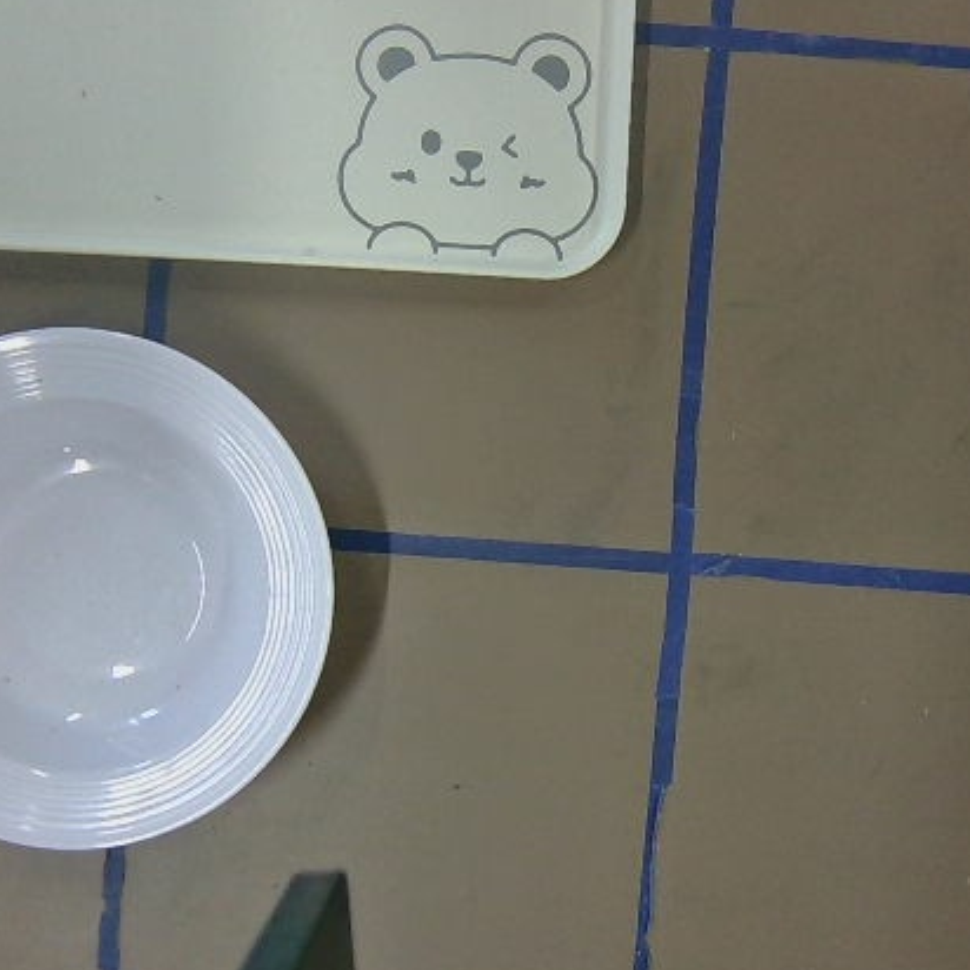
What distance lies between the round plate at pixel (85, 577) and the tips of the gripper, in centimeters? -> 41.5 cm.
